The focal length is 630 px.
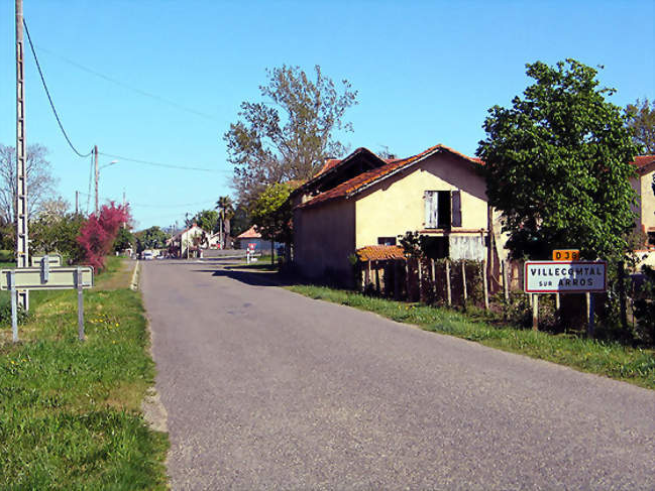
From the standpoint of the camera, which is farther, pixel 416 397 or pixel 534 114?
pixel 534 114

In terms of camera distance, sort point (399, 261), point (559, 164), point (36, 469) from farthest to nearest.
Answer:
1. point (399, 261)
2. point (559, 164)
3. point (36, 469)

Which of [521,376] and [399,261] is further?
[399,261]

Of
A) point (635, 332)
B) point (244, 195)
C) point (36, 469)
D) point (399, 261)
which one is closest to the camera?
point (36, 469)

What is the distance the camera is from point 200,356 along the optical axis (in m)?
10.3

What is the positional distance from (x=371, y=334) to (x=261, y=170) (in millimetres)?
38090

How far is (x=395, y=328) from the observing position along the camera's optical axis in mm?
13337

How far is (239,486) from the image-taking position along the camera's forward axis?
4691 mm

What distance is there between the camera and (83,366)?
8.72m

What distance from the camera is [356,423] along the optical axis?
6.18 metres

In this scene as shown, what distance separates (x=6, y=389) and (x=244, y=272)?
33057 millimetres

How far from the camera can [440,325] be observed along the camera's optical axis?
42.8ft

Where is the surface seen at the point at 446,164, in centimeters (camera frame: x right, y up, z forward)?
(513, 348, 2711)

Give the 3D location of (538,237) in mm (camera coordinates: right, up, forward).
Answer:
(5069, 194, 15129)

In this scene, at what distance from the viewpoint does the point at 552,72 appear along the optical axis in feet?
47.6

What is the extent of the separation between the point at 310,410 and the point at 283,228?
120 feet

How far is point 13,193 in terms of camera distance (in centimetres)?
6288

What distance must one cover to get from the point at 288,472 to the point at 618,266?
854cm

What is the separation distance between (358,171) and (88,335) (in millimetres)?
23832

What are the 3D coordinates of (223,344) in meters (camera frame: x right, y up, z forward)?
(-1.89, -1.80, 11.44)

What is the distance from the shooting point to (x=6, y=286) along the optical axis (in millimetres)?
10918

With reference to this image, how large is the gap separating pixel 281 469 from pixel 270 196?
127 ft

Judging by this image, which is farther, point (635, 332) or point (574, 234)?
point (574, 234)
